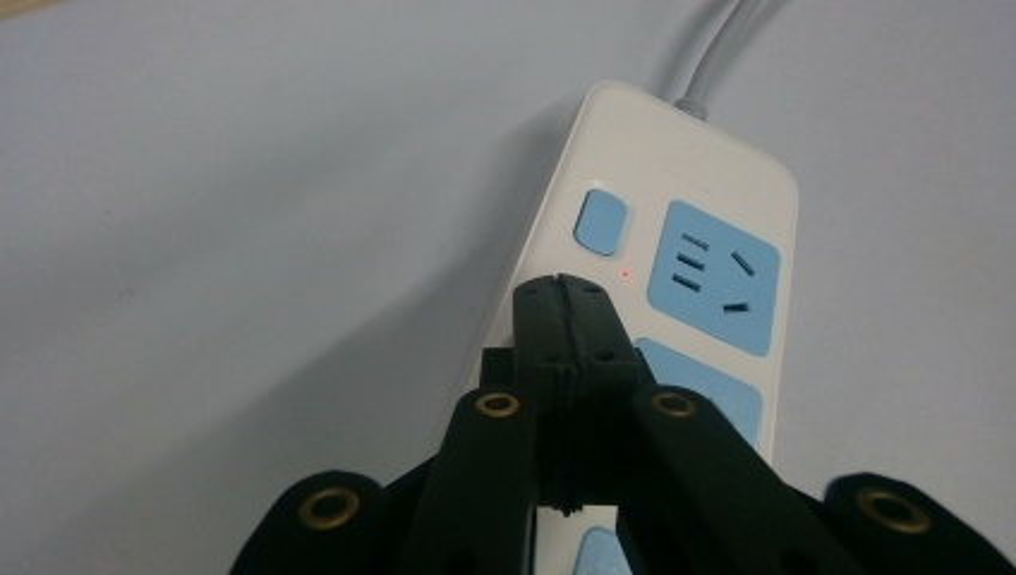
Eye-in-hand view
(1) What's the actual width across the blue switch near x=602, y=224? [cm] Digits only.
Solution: 1.2
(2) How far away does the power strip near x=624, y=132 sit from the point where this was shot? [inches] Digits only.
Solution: 5.6
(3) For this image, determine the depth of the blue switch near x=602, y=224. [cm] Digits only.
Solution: 12.9
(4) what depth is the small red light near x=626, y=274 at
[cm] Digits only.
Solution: 12.5
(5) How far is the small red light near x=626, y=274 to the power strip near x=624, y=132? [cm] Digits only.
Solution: 4.3
